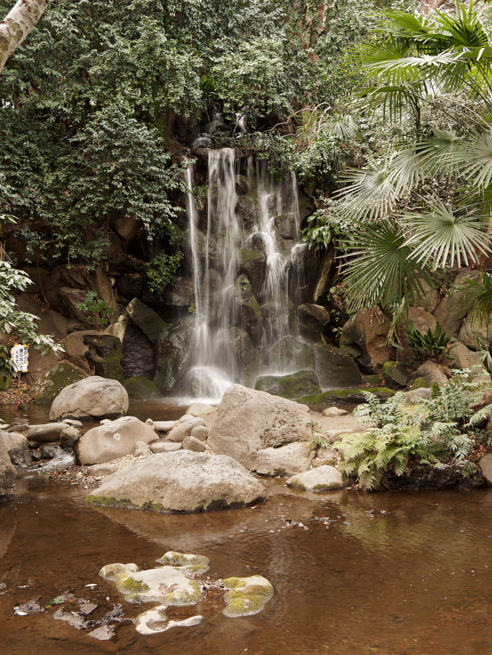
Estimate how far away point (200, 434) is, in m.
7.633
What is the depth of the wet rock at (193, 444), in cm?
696.9
